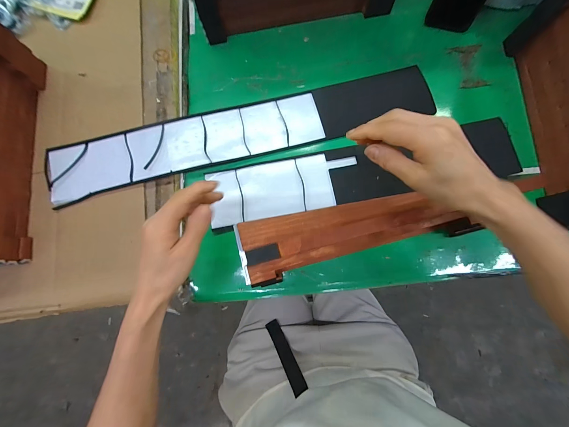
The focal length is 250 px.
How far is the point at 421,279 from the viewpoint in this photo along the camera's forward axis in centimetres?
37.2

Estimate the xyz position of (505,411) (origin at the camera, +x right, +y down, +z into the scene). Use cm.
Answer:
(80.1, 71.7, 89.4)

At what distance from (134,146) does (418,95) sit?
1.584 ft

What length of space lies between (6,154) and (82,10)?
0.305 m

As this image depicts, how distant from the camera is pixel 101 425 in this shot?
0.220 metres

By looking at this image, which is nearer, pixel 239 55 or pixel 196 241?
pixel 196 241

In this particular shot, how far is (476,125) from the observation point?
0.416 meters

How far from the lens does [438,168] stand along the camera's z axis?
20.1 cm

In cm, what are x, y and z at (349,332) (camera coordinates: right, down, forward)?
(11.9, 21.8, 45.4)

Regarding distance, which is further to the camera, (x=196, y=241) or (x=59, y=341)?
(x=59, y=341)

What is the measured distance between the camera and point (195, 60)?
1.487 feet

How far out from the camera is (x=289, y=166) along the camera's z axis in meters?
0.405

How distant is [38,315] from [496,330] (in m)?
1.310

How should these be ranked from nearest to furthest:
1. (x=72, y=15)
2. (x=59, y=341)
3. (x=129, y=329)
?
(x=129, y=329)
(x=72, y=15)
(x=59, y=341)

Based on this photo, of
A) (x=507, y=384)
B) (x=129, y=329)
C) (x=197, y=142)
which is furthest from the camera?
(x=507, y=384)

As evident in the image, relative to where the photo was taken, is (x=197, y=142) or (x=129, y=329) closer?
(x=129, y=329)

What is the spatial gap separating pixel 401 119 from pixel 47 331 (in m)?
1.371

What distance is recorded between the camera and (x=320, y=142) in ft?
1.350

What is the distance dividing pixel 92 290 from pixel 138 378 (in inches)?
8.08

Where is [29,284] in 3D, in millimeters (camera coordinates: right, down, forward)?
(-382, 107, 370)

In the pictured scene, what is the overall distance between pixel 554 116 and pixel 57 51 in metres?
0.850

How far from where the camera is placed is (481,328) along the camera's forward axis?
3.069 ft

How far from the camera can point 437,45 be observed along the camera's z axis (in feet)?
1.465
